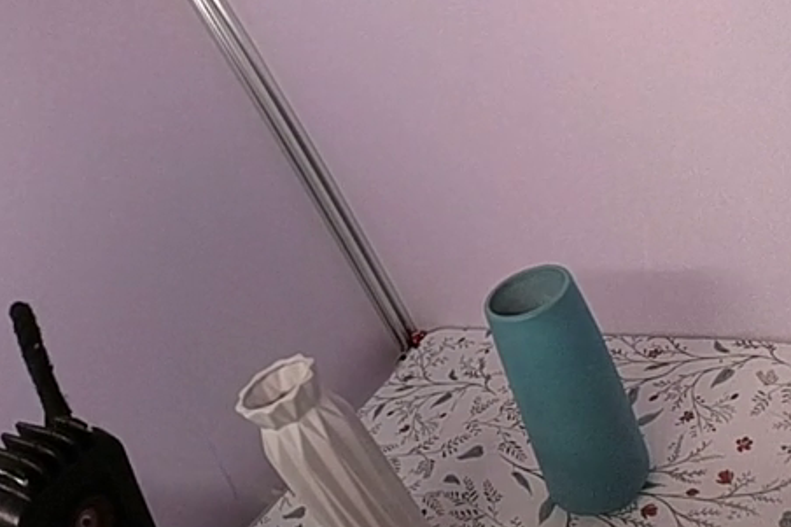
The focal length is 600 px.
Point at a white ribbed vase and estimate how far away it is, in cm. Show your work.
Location: (319, 447)
Edges: (303, 503), (381, 450)
Span in pixels = sqrt((381 - 303)^2 + (503 - 450)^2) = 94 px
Real span ≈ 7.6 cm
Distance from the camera = focal length * real span / span in pixels = 600 * 7.6 / 94 = 48.5 cm
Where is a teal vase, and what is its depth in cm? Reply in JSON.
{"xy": [583, 433], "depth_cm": 42.9}
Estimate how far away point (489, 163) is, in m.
0.635
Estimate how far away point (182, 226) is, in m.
0.732
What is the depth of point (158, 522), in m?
0.716
